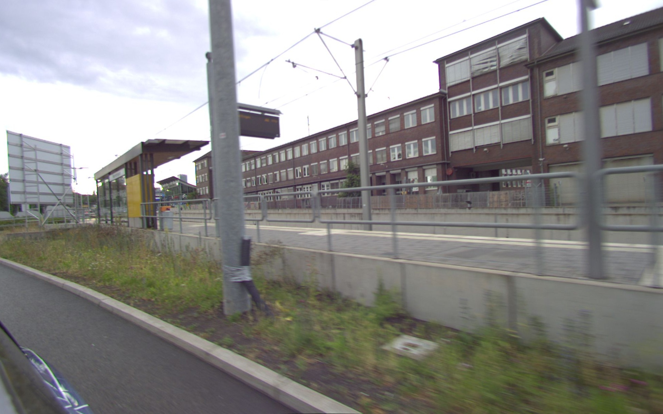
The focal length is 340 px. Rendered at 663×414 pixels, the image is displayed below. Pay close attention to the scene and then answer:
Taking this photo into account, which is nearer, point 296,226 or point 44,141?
point 44,141

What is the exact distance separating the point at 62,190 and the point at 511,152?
3793cm

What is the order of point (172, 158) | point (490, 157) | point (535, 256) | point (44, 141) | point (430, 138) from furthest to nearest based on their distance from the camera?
point (430, 138) → point (490, 157) → point (44, 141) → point (172, 158) → point (535, 256)

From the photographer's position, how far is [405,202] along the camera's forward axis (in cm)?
4095

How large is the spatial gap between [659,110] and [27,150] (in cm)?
4112

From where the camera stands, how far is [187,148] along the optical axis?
44.0 feet

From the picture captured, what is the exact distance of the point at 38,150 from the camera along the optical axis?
15.8m

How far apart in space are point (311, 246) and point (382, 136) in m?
44.3

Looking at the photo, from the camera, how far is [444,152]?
4139 cm

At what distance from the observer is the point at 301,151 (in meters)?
64.1

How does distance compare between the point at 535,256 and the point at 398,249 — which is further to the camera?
the point at 398,249

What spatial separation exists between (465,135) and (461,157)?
248cm

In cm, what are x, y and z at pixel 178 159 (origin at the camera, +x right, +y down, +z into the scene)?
(-679, -206, 1582)

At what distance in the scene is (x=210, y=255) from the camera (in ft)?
25.0

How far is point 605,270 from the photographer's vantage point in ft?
9.33

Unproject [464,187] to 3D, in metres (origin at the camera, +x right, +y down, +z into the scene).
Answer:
(17.51, -2.29, 43.59)

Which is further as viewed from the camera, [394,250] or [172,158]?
[172,158]

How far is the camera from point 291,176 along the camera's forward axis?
6725cm

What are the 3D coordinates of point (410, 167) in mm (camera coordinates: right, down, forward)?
(10759, -4775, 43952)

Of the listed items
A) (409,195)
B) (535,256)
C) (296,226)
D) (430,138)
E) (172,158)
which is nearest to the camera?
(535,256)

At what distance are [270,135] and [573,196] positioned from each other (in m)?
33.0

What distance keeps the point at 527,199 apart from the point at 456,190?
479 inches

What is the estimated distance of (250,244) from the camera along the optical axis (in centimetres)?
651
